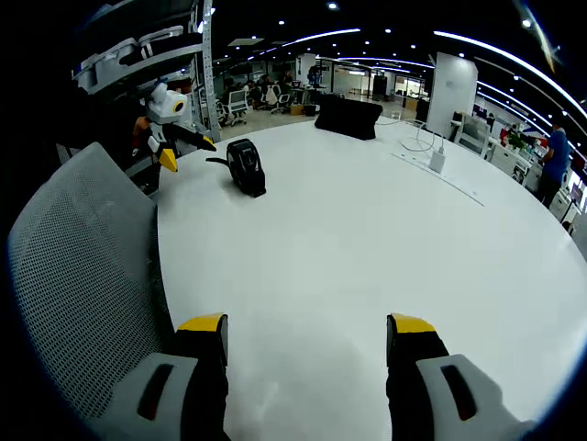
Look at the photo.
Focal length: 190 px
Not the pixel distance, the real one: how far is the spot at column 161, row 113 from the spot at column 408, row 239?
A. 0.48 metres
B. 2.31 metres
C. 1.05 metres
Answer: A. 0.48 metres
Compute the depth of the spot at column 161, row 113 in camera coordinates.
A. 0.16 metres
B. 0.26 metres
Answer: B. 0.26 metres
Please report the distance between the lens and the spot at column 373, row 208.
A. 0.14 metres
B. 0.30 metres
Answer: B. 0.30 metres
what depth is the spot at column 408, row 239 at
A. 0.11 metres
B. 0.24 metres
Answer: B. 0.24 metres
